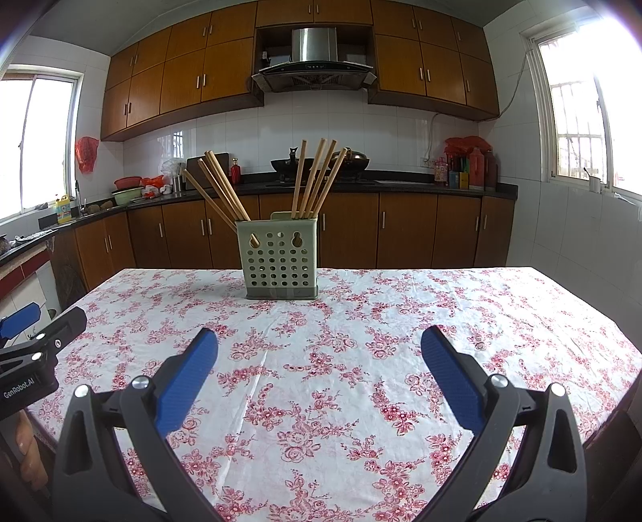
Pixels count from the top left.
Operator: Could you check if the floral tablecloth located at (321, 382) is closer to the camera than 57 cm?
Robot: Yes.
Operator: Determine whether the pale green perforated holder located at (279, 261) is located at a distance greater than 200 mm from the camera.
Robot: Yes.
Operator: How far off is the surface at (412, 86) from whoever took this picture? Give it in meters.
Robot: About 1.360 m.
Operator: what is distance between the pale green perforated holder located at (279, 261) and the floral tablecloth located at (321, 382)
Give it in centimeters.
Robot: About 21.1 cm.
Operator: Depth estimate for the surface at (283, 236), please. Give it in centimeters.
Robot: About 38.1 cm.
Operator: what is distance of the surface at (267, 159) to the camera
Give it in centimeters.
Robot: About 189.2 cm.
